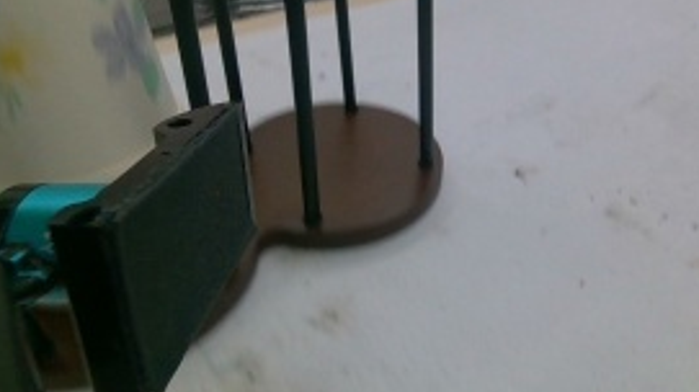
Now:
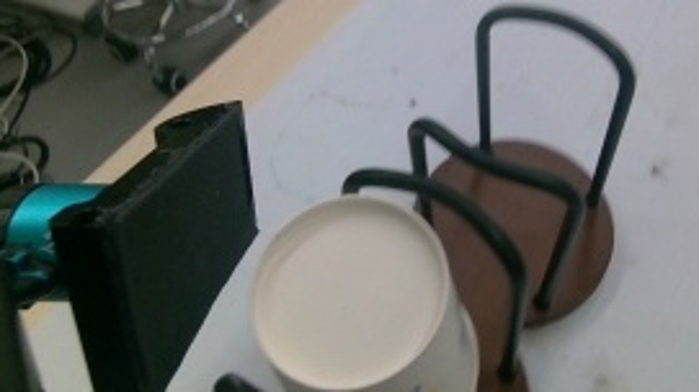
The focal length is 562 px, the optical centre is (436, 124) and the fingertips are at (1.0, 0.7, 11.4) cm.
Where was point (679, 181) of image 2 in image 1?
[539, 187]
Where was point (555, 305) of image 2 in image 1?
[326, 229]
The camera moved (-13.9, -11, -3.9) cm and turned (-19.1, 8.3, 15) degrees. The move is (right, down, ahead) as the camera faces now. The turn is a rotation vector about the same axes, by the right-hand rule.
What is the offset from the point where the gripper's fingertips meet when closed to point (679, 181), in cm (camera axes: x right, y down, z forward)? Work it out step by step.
In image 1: (539, 187)
Lens distortion: small
Corrected for the turn = (539, 187) rotated by (19.1, -8.3, -15) degrees = (446, -19)
Parallax in x = 446 - 679 = -233 px
Pixels from centre = 446 - 436 = 10 px
Depth = (focal length * move right - pixels from centre * move ahead) / parallax = (562 * (-13.9) - 10 * (-3.9)) / (-233) = (-7811.8 - (-39)) / (-233) = -7772.8 / (-233) = 33.4 cm
Right of the camera = (x - centre x) * depth / focal length = (679 - 436) * 33.4 / 562 = 14.4 cm
Down from the camera = (y - centre y) * depth / focal length = (181 - 124) * 33.4 / 562 = 3.4 cm
From the fingertips = (right, down, depth) - fingertips = (14.4, 3.4, 33.4) - (1.0, 0.7, 11.4) = (13.4, 2.7, 22.0) cm
If I closed now, would that point be between the fingertips? no
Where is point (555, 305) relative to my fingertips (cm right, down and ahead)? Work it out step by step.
In image 1: (326, 229)
Lens distortion: small
Corrected for the turn = (326, 229) rotated by (19.1, -8.3, -15) degrees = (248, 79)
Parallax in x = 248 - 555 = -307 px
Pixels from centre = 248 - 436 = -188 px
Depth = (focal length * move right - pixels from centre * move ahead) / parallax = (562 * (-13.9) - (-188) * (-3.9)) / (-307) = (-7811.8 - 733.2) / (-307) = -8545 / (-307) = 27.8 cm
Right of the camera = (x - centre x) * depth / focal length = (555 - 436) * 27.8 / 562 = 5.9 cm
Down from the camera = (y - centre y) * depth / focal length = (305 - 124) * 27.8 / 562 = 9.0 cm
From the fingertips = (right, down, depth) - fingertips = (5.9, 9.0, 27.8) - (1.0, 0.7, 11.4) = (4.9, 8.3, 16.4) cm
If I closed now, would that point be between the fingertips? no
